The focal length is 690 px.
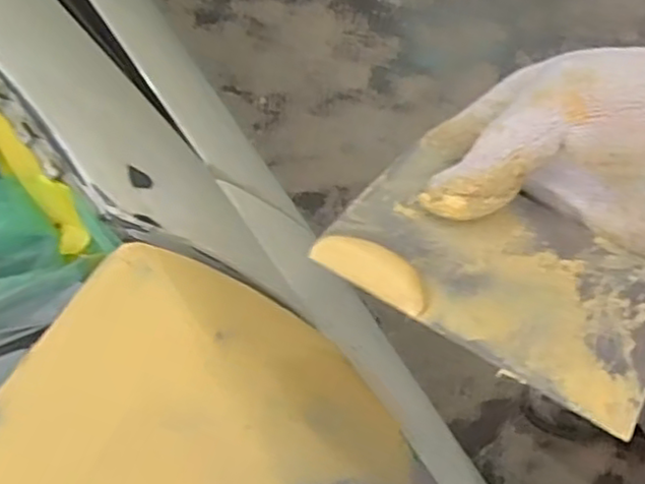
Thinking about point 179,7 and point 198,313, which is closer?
point 198,313

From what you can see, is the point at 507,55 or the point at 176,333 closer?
the point at 176,333

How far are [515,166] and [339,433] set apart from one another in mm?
136

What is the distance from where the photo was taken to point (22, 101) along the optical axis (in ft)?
0.984

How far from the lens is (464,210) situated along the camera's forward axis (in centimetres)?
27.9

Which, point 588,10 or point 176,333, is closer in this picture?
point 176,333

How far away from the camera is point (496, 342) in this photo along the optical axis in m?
0.273

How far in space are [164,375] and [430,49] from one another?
1.266 metres

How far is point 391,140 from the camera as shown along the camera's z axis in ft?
4.479

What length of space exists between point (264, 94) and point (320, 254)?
45.44 inches

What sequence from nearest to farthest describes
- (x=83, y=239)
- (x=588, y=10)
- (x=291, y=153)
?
(x=83, y=239) < (x=291, y=153) < (x=588, y=10)

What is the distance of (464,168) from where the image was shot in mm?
279

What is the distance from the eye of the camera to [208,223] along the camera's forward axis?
0.352m

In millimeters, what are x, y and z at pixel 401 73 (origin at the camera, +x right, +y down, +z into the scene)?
(162, -343, 1406)

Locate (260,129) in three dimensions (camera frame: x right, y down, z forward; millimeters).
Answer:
(-122, -222, 1363)

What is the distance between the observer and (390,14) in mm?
1454

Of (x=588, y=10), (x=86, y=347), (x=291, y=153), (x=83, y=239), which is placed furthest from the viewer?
(x=588, y=10)

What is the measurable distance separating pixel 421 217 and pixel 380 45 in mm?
1206

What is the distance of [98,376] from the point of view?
10.78 inches

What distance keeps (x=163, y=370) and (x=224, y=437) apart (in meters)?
0.037

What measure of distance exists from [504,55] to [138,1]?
1052 mm

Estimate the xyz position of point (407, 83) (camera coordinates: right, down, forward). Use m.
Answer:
(0.173, -0.321, 1.400)

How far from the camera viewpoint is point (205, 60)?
55.10 inches
